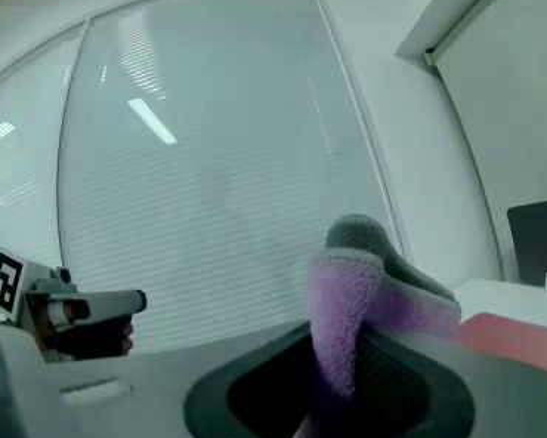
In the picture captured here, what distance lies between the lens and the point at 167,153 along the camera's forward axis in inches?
30.26

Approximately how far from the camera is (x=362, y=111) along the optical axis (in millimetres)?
774

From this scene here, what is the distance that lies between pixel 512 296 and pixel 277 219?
77.9 cm

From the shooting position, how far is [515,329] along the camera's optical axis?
0.922ft

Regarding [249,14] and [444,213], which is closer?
[444,213]

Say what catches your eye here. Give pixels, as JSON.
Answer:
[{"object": "purple cloth", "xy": [334, 338]}]

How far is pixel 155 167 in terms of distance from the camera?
76.3cm

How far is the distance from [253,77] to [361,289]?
3.048 ft

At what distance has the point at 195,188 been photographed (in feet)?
2.472

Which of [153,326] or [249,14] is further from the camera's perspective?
[249,14]

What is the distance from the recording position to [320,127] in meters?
0.774

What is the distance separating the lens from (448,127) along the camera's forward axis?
74.0cm

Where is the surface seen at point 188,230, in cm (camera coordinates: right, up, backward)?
(-27.5, -3.6, -73.7)

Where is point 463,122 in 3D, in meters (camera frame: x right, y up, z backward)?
(0.779, 0.424, -0.672)

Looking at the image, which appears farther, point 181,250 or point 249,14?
point 249,14

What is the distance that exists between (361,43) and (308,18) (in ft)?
0.948

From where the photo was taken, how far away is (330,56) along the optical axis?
81.3 cm

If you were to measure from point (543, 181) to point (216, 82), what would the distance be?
4.052ft
